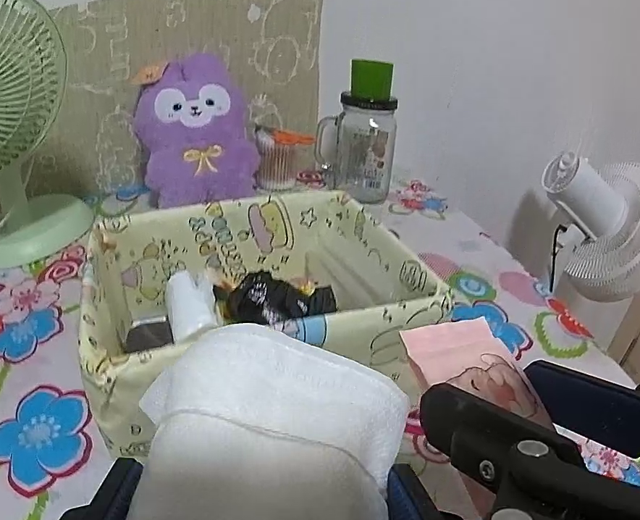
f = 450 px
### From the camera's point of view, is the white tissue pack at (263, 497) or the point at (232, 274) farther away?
point at (232, 274)

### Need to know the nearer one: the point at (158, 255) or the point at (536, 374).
point at (536, 374)

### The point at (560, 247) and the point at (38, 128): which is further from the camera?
point at (560, 247)

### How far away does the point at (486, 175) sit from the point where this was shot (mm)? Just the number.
800

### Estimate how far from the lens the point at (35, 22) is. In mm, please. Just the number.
303

